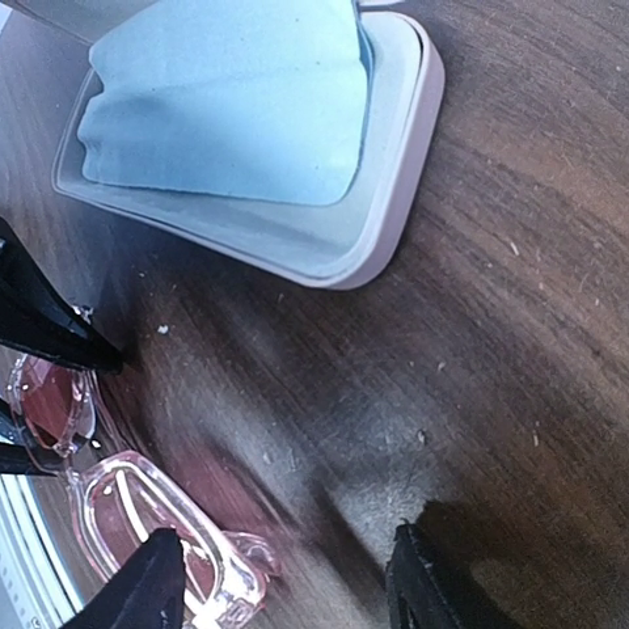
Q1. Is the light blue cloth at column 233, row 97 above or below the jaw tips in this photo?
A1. above

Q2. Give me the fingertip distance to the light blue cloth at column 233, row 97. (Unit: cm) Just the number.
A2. 12.2

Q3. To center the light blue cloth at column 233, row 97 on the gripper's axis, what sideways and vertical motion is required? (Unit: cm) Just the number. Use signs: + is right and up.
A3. (-1.5, 9.6)

